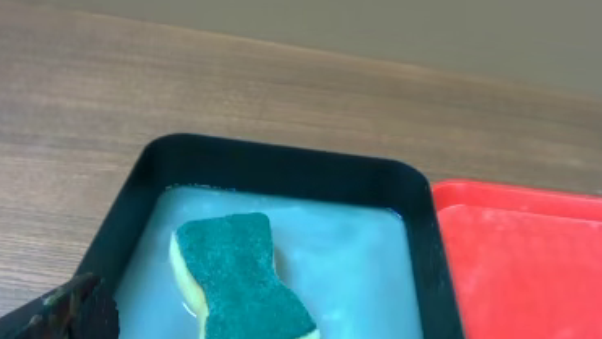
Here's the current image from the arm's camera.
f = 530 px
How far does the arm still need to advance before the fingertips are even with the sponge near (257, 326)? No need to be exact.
about 11 centimetres
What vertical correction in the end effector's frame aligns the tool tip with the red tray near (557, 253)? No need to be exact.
18 centimetres down
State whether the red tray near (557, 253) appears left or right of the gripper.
right
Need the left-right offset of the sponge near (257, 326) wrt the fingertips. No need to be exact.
6 centimetres left
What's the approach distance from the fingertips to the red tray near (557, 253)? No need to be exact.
about 22 centimetres
